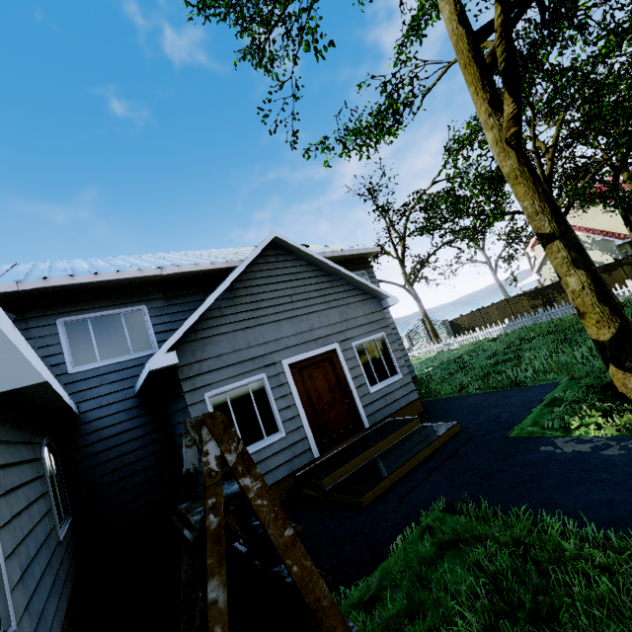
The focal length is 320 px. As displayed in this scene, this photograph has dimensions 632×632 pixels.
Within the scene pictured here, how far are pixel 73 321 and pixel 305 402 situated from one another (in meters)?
6.16

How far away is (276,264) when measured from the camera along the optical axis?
26.4 feet

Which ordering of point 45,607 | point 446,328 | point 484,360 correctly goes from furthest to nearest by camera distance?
point 446,328
point 484,360
point 45,607

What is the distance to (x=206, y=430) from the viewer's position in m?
1.65

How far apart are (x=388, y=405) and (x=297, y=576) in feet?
23.8

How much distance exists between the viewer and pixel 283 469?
21.1 ft

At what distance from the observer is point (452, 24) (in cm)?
587

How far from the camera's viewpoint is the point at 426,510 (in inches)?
167

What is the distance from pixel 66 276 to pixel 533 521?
396 inches

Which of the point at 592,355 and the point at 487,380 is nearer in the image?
the point at 592,355

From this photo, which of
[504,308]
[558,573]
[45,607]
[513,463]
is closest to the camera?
[558,573]

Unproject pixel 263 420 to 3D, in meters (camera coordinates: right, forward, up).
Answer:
(-1.10, 6.61, -2.18)

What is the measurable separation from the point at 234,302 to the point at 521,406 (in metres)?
6.60

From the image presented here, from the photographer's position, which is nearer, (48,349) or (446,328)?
(48,349)

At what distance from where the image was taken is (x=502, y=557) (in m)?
2.93

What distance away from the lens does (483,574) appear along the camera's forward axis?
2928mm

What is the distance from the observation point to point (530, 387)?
25.4 ft

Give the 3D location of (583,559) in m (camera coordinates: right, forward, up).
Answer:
(2.25, 2.66, -2.05)

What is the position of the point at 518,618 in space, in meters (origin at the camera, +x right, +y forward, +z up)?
(1.55, 2.42, -2.32)

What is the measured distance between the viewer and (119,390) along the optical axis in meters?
7.95

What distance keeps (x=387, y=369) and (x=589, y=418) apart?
4481mm

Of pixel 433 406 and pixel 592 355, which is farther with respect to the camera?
pixel 433 406

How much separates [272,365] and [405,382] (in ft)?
13.6
